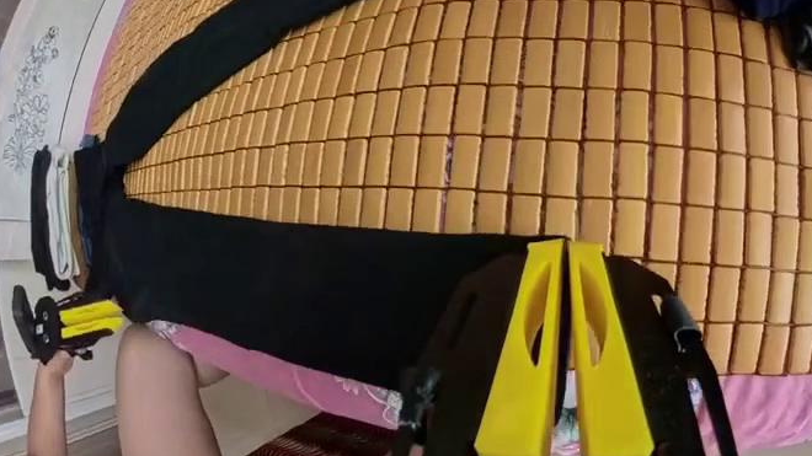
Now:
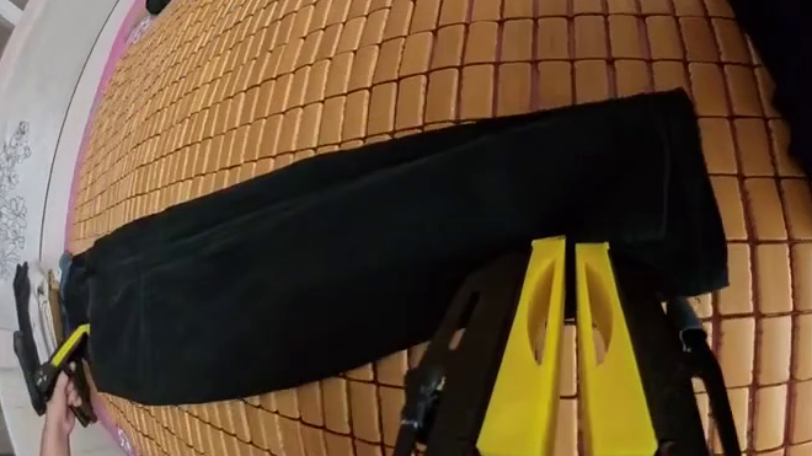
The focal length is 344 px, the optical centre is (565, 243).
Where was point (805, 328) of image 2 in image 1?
[698, 62]
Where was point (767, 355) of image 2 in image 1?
[665, 73]
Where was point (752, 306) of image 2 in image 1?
[652, 39]
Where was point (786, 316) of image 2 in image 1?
[681, 50]
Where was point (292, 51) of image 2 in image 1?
out of view
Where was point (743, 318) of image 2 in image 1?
[645, 46]
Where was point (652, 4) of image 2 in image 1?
out of view
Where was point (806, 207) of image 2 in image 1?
out of view
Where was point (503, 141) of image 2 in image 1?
out of view
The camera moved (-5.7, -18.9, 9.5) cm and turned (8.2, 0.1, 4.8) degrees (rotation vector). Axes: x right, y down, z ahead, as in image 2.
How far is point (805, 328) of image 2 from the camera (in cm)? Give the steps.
Same point in image 1: (698, 62)
Lens distortion: too large to triangulate
Depth by eye ≈ 19.7 cm
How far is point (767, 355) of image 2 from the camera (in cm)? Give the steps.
Same point in image 1: (665, 73)
Lens distortion: too large to triangulate
Depth by eye ≈ 19.8 cm
